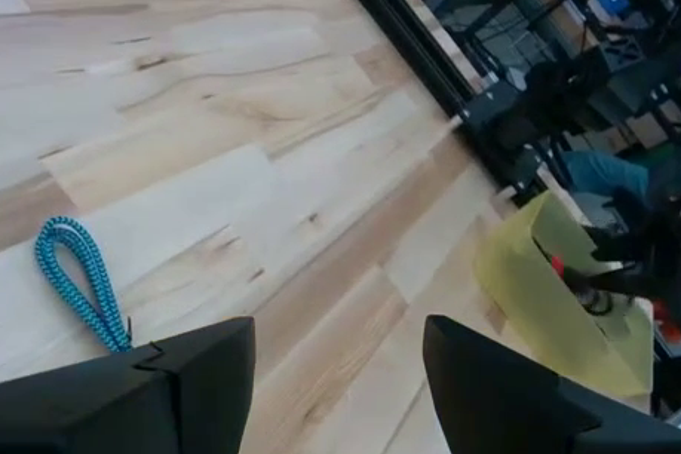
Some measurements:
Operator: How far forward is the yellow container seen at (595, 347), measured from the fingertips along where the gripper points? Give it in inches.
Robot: ~11.4in
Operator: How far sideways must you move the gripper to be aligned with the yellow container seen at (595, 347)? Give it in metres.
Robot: 0.266m to the right
